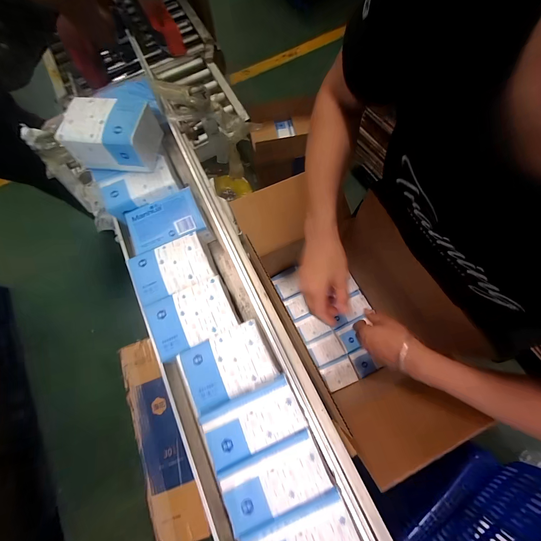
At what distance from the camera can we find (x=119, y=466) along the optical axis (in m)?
1.204

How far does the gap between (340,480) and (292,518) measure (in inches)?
3.04

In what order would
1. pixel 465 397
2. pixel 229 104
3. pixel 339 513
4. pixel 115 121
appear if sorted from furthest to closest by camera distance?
pixel 229 104 → pixel 115 121 → pixel 465 397 → pixel 339 513

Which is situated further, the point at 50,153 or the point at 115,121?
the point at 50,153

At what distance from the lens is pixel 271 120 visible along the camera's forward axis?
1.264 meters

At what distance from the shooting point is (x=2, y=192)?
1.500m

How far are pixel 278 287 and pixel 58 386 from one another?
126.9 centimetres

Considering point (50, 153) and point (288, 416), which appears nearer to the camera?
point (288, 416)

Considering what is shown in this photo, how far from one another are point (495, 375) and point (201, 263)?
0.421 meters

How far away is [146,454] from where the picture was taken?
2.266 feet

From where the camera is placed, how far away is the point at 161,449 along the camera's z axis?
693 mm

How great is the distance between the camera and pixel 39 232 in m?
1.693

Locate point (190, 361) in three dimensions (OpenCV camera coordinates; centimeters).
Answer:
(-11.0, 12.5, 35.7)

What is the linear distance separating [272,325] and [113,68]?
4.390 ft

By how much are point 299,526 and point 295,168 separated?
4.162 feet

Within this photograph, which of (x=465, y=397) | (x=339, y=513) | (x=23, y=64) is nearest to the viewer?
(x=339, y=513)

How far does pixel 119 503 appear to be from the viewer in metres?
1.140

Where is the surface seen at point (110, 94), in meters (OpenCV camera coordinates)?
(-0.298, -0.327, 0.484)

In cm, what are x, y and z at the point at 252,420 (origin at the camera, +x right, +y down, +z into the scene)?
(-2.1, 17.9, 31.0)

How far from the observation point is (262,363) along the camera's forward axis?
1.169ft

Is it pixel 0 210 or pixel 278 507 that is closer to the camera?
pixel 278 507

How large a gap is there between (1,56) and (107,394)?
53.71 inches

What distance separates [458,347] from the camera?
1.368 ft
